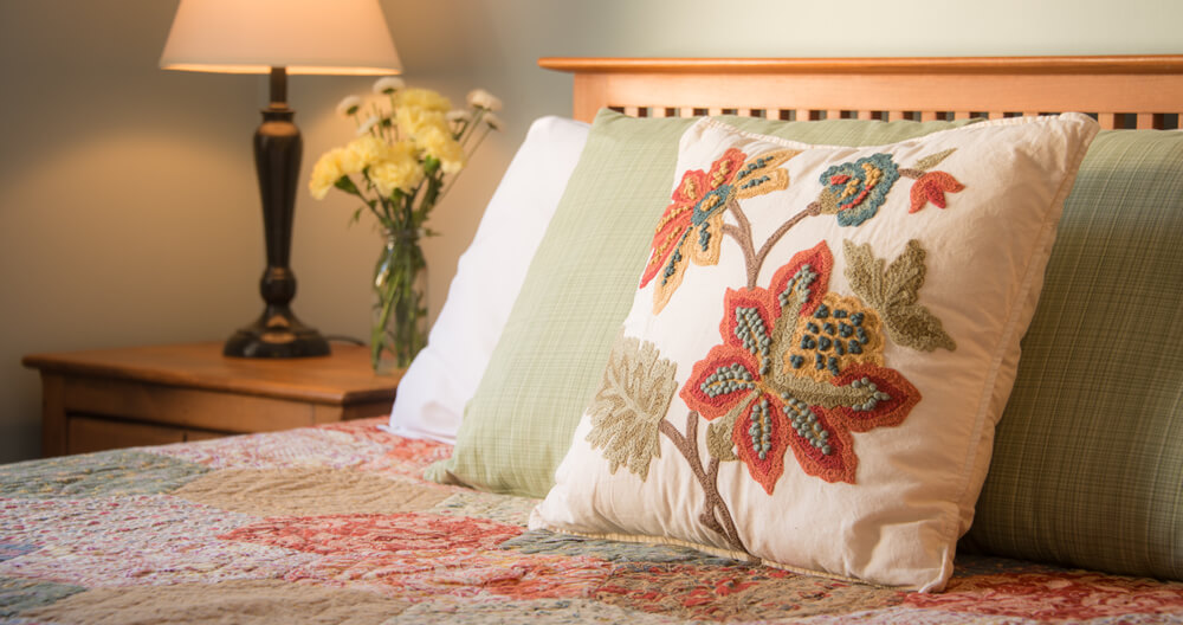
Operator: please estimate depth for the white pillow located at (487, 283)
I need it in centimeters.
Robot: 224.6 centimeters
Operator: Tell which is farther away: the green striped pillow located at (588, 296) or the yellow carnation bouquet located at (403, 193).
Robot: The yellow carnation bouquet
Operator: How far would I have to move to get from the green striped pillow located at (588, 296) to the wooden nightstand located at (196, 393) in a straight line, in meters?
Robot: 0.920 meters
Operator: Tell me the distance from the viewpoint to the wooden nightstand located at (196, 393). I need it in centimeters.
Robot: 269.4 centimeters
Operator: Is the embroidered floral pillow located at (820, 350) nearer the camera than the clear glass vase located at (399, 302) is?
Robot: Yes
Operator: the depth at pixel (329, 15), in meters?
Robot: 2.755 meters
